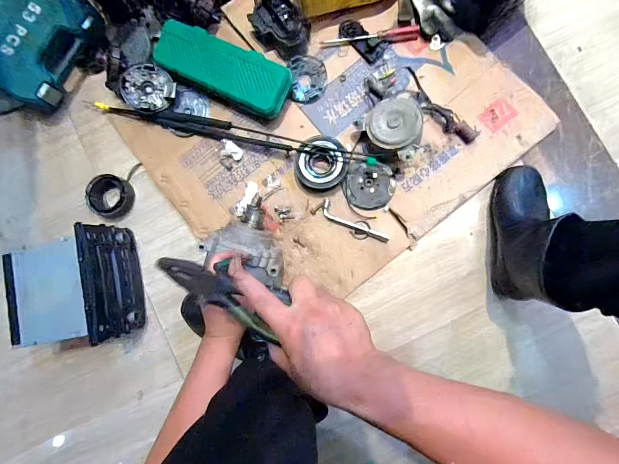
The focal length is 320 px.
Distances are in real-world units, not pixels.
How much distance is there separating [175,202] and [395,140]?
18.11 inches

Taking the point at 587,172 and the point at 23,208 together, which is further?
the point at 23,208

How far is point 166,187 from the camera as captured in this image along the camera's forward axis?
0.67 metres

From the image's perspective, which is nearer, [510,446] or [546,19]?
[510,446]

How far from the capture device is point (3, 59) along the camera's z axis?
0.66 meters

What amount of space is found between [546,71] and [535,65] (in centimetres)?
2.5

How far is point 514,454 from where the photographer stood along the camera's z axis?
22.3 cm

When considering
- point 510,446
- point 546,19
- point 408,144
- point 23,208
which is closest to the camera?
point 510,446

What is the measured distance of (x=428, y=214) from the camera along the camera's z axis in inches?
24.26

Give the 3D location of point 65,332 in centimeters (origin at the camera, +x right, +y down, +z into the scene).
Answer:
(-48.2, 19.8, 62.2)

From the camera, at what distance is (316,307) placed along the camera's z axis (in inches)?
11.70

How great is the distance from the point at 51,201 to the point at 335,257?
62.7cm

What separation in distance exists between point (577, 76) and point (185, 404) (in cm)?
89.9

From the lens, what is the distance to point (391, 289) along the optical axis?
2.026 feet

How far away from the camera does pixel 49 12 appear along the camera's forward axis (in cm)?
66.8

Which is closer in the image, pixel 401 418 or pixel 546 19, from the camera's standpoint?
pixel 401 418

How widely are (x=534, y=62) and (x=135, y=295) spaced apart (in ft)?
3.05

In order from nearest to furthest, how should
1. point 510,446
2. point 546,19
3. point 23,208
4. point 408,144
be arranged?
point 510,446, point 408,144, point 546,19, point 23,208

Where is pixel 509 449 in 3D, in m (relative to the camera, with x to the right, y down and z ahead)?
(0.142, 0.155, 0.225)

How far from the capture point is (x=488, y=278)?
2.016 feet

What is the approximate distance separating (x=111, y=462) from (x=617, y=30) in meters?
1.33

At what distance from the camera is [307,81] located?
0.65m

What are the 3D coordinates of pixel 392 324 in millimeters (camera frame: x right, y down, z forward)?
(162, 179, 613)
